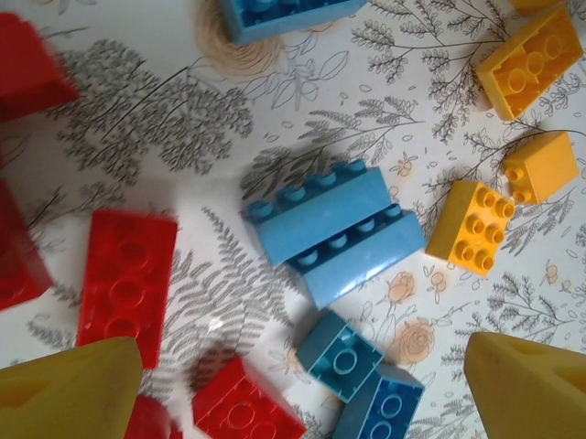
Of the small teal brick at (343,355) and the large blue brick at (334,230), the lower depth value goes to the large blue brick.
The range from the camera to the spot at (25,174) is 5.7 in.
For the spot at (238,137) versus the spot at (433,362), the deeper object is the spot at (433,362).
